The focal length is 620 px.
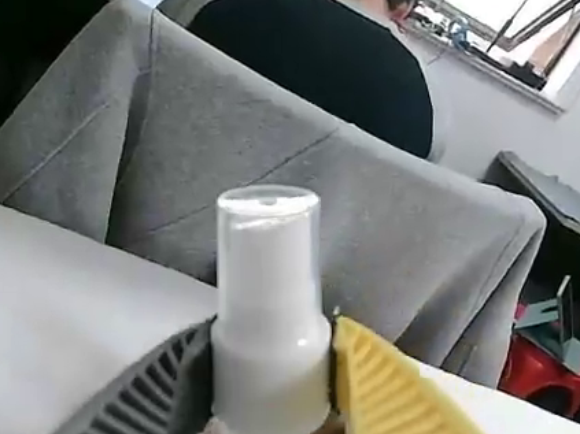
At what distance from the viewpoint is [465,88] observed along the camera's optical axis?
2626 millimetres

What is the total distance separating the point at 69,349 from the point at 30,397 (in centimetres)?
4.6

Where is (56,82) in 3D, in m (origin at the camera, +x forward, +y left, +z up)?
(0.486, 0.183, 0.106)

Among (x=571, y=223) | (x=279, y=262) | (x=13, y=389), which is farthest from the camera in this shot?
(x=571, y=223)

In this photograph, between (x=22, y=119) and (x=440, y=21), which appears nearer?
(x=22, y=119)

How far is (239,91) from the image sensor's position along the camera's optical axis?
479 millimetres

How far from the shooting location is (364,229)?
53.8 centimetres

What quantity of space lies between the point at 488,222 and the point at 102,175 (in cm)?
33.8

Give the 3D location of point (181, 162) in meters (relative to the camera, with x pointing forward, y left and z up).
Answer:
(0.502, 0.088, 0.045)

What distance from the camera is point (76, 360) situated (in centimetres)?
39.2

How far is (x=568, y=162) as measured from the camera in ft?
8.990

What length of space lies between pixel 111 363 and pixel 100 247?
0.130 metres

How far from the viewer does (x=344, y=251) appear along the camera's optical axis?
21.44 inches

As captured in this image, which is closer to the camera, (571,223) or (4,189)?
(4,189)

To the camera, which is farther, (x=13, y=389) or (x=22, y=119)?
(x=22, y=119)

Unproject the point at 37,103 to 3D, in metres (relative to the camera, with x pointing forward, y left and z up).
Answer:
(0.496, 0.202, 0.091)

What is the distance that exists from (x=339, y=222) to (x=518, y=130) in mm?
2396

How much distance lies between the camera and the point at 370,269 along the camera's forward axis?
21.97 inches

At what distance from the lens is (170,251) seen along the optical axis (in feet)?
1.769

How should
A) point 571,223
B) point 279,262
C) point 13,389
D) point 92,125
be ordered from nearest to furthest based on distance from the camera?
point 279,262
point 13,389
point 92,125
point 571,223

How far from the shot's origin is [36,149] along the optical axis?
50.2cm

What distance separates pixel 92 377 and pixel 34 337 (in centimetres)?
4.5

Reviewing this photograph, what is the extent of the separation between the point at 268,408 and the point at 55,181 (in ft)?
1.448
